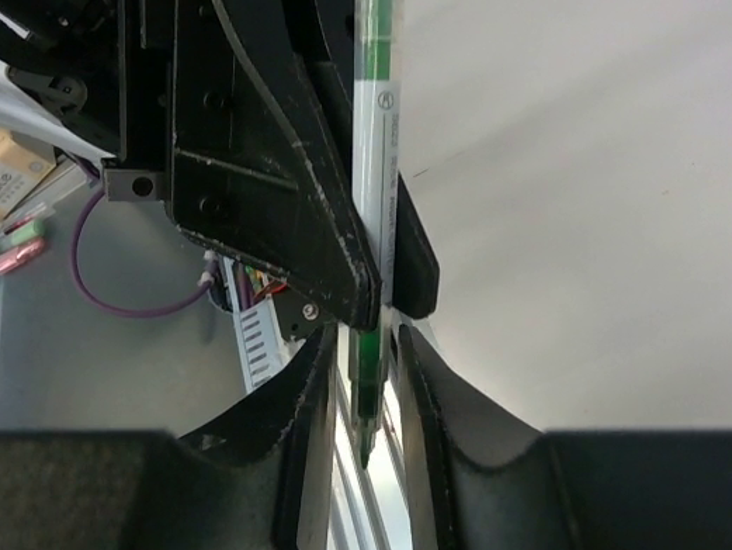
In terms of distance to the camera, between the spot at pixel column 311, row 491 and the spot at pixel column 257, row 312 the larger belongs to the spot at pixel column 257, row 312.
Out of the spot at pixel column 179, row 246 and the spot at pixel column 467, row 159, closest to the camera is the spot at pixel column 467, row 159.
The vector from the spot at pixel column 179, row 246 to the spot at pixel column 311, row 491 has a length of twenty-two inches.
By my estimate, the spot at pixel column 579, row 329 is fifteen inches from the camera.
Looking through the camera, the spot at pixel column 596, row 97 is about seventeen inches away.
The spot at pixel column 579, row 329 and the spot at pixel column 467, row 159 are seven inches apart.
